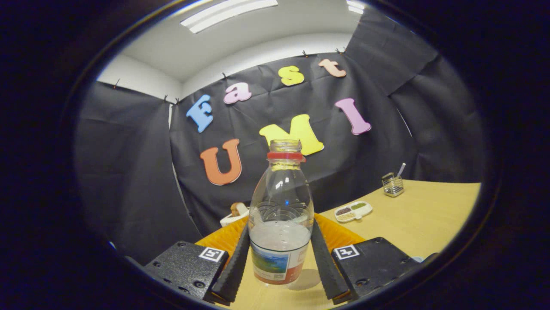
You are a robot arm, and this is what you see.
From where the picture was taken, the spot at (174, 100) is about 1.039 m away.
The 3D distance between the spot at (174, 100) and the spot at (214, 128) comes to 0.780 m.
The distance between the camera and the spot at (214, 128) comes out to 0.924 m.
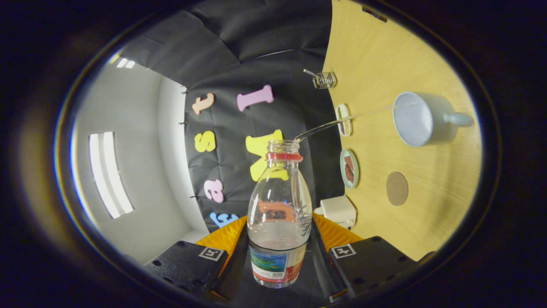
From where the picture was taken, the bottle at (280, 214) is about 0.098 m away.
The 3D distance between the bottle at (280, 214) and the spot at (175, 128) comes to 1.603 m.
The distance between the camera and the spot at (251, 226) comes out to 0.102 m.
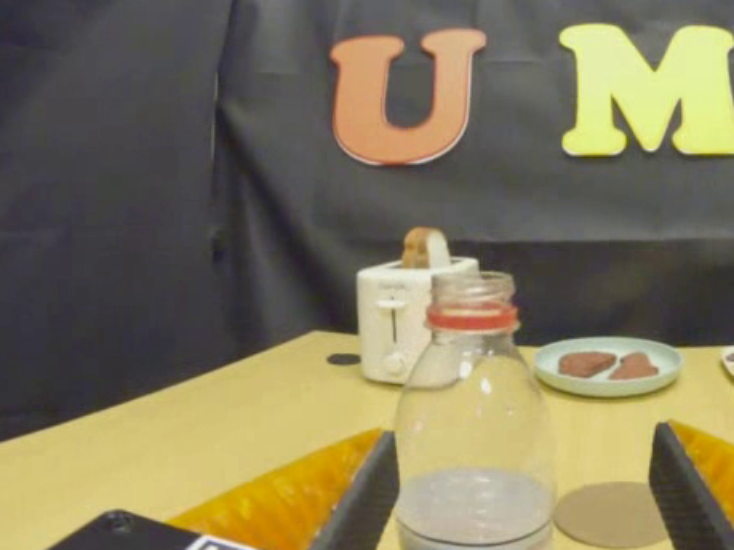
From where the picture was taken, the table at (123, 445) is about 0.458 m away.
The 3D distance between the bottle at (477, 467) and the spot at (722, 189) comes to 0.811 m.
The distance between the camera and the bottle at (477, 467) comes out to 0.159 m.
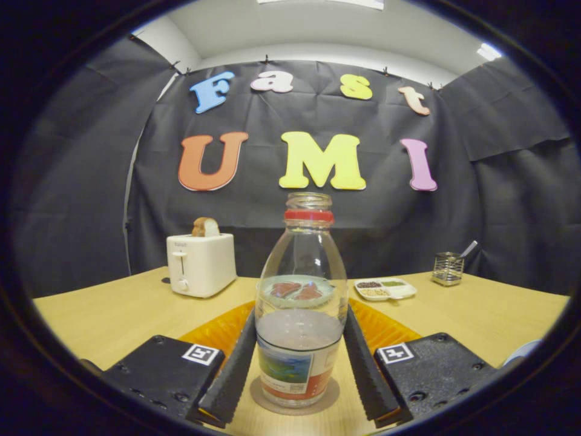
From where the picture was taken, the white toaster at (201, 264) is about 0.398 m away.
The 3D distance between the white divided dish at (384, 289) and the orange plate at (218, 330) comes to 0.447 m.
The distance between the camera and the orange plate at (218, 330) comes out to 0.091 m.
